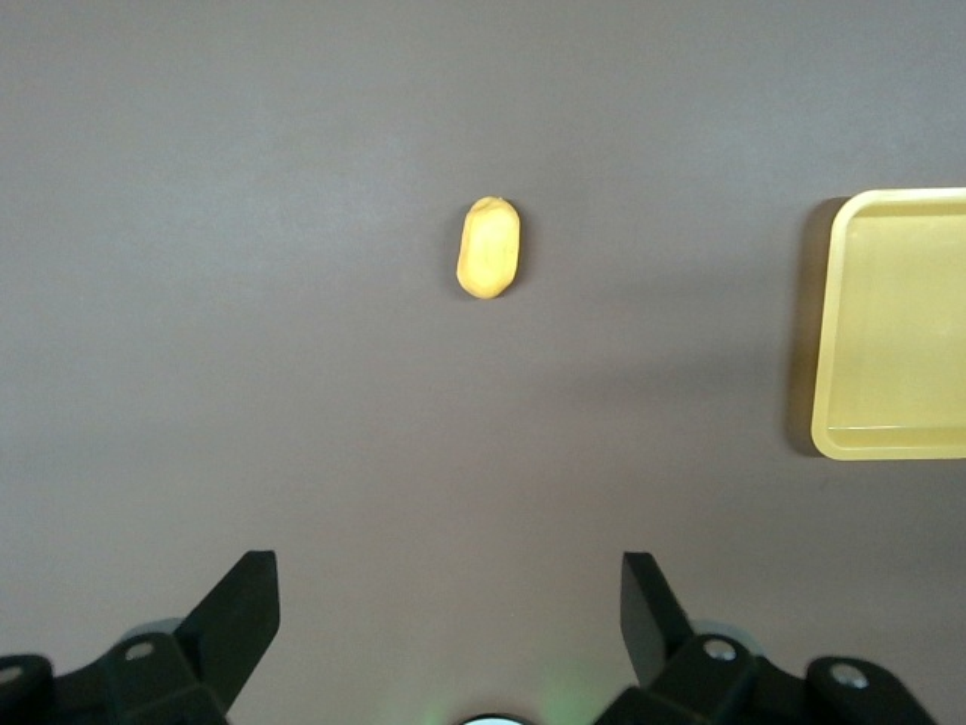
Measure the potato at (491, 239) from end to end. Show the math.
Physical span: about 9.4 cm
Opposite edges: (483, 299), (498, 196)
Span in the image = sqrt((498 - 483)^2 + (299 - 196)^2) = 104 px
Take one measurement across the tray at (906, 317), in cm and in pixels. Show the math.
Physical span: about 25.8 cm
Opposite edges: (889, 191), (889, 458)
Span in the image = 458 - 191 = 267 px
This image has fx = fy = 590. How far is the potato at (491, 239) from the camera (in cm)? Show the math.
Depth = focal length * physical span / span in the image = 590 * 9.4 / 104 = 53.3 cm
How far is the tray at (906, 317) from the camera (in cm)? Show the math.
Depth = focal length * physical span / span in the image = 590 * 25.8 / 267 = 57.0 cm
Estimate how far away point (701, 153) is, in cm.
53.8
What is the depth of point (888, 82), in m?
0.520
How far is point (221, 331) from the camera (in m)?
0.584
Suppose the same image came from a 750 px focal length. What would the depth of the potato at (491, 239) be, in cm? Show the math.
Depth = focal length * physical span / span in the image = 750 * 9.4 / 104 = 67.8 cm
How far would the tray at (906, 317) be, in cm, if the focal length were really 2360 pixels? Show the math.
Depth = focal length * physical span / span in the image = 2360 * 25.8 / 267 = 228.0 cm
